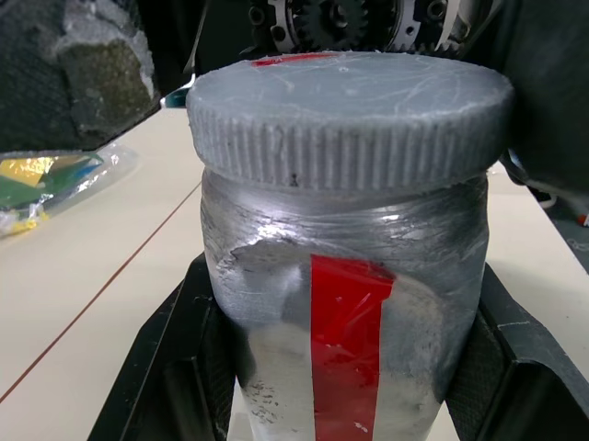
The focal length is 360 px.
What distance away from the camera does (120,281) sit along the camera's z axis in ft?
0.94

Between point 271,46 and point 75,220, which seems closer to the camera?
point 271,46

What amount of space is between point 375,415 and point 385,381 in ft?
0.03

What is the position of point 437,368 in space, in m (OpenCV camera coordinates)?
(0.025, 0.026, 0.064)

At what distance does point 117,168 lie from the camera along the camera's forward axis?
0.44 m

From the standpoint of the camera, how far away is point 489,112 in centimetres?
5.1

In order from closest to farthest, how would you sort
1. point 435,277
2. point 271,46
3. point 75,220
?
1. point 435,277
2. point 271,46
3. point 75,220

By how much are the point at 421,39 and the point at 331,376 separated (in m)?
0.08

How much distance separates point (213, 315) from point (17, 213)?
13.48 inches

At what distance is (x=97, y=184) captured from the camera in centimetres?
39.9

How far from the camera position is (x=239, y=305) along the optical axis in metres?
0.06

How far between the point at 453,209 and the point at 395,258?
12 millimetres

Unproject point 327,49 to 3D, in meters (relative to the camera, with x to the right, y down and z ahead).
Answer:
(0.008, -0.043, 0.090)

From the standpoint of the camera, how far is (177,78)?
0.245 feet

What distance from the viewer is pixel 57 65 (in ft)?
0.18

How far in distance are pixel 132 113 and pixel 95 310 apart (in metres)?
0.24

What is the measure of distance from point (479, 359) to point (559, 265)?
0.28 metres

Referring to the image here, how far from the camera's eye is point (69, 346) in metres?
0.23

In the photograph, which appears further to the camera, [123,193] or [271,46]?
[123,193]

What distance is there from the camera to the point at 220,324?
0.229 ft

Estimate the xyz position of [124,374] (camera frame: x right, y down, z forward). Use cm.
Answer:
(-2.7, 2.5, 5.7)

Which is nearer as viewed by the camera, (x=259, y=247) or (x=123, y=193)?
(x=259, y=247)

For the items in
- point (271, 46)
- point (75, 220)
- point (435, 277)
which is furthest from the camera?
point (75, 220)
